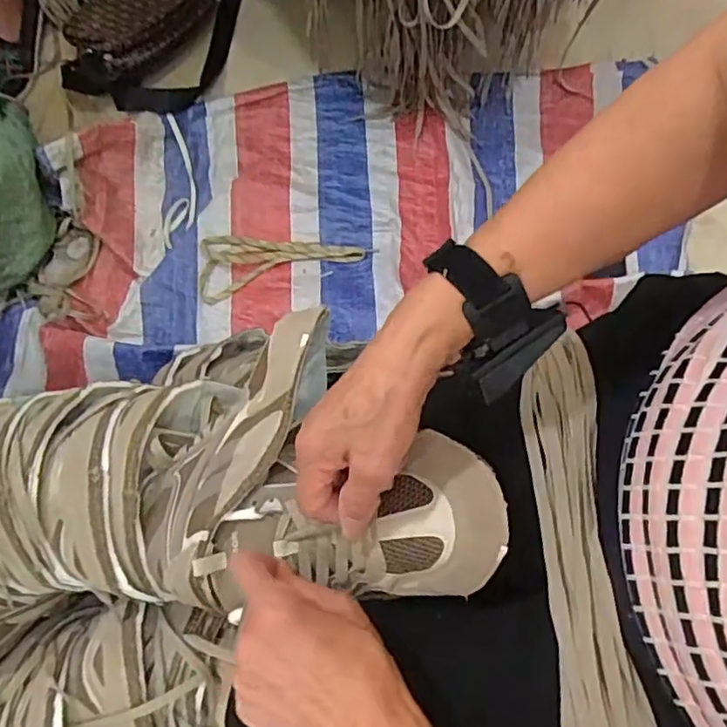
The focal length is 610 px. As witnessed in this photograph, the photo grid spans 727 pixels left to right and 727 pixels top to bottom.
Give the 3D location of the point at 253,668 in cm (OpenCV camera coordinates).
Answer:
(-5.7, 15.7, 31.6)

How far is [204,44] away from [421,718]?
0.894 meters

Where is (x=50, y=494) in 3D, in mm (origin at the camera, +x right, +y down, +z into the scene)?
(-233, 98, 457)

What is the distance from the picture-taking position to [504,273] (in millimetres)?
323

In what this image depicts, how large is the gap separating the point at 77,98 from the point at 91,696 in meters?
0.761

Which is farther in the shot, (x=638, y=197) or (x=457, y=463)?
(x=457, y=463)

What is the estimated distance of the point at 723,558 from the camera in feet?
0.867

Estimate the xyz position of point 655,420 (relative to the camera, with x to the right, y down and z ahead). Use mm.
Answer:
(151, 29, 317)

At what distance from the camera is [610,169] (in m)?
0.306

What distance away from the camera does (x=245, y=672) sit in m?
0.318

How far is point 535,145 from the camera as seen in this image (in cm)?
87.7

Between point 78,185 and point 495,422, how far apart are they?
647 mm

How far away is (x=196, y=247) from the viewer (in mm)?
815

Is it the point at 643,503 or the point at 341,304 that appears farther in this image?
the point at 341,304

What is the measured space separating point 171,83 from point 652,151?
0.749m

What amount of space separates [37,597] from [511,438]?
1.267ft

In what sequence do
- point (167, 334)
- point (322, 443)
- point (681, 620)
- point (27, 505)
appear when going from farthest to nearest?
point (167, 334), point (27, 505), point (322, 443), point (681, 620)

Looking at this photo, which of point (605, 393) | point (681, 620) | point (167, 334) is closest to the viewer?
point (681, 620)

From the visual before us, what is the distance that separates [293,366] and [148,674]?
0.908 feet

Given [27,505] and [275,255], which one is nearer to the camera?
[27,505]

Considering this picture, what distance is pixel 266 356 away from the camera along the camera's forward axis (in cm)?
46.3

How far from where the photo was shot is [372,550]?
0.390 metres

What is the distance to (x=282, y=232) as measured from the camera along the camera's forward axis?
835 millimetres
